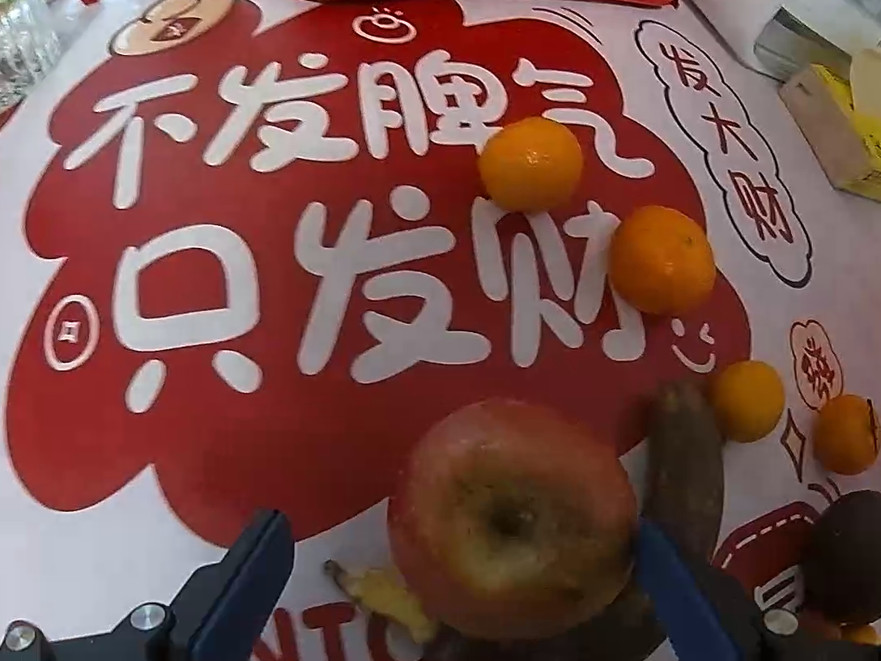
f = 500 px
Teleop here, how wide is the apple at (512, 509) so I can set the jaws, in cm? Around 6.0 cm
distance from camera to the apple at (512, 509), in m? Around 0.108 m
